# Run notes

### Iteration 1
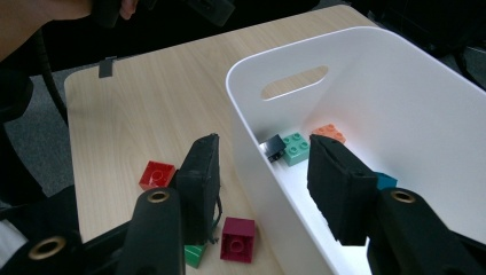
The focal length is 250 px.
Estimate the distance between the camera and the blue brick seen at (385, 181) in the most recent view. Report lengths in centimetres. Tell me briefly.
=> 27.5 centimeters from the camera.
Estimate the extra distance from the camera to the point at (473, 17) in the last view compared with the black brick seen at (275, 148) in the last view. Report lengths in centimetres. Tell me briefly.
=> 94.2 centimeters.

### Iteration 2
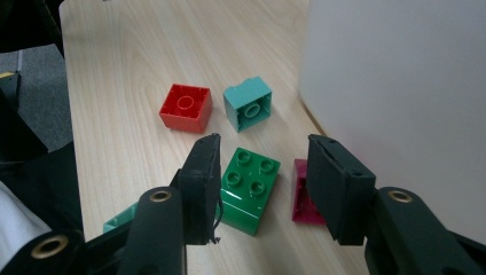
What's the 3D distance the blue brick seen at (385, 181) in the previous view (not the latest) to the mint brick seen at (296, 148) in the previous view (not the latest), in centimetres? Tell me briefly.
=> Roughly 10.4 centimeters.
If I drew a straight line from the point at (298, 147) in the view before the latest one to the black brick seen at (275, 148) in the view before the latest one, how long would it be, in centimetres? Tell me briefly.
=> About 3.3 centimeters, straight-line.

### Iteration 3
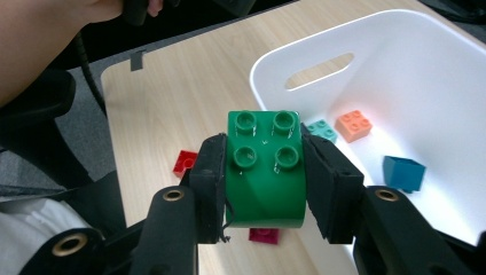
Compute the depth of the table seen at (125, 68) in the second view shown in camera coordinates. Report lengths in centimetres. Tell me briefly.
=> 24.6 centimeters.
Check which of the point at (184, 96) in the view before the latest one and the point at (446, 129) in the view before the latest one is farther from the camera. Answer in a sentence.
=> That would be the point at (184, 96) in the view before the latest one.
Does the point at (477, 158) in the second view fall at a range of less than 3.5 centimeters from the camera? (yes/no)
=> no
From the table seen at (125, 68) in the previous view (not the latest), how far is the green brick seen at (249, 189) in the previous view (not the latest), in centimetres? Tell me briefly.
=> approx 18.1 centimeters
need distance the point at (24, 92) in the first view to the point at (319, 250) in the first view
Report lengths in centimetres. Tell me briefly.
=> Around 39.0 centimeters, point to point.
